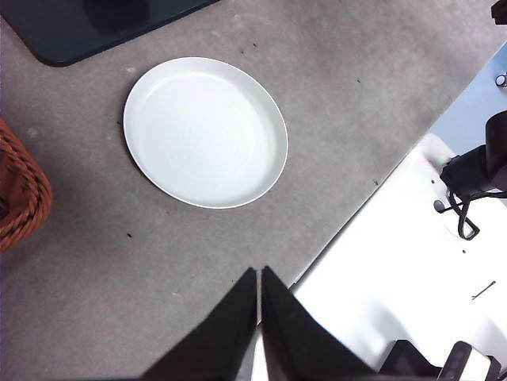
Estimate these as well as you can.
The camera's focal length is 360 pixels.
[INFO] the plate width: 19 cm
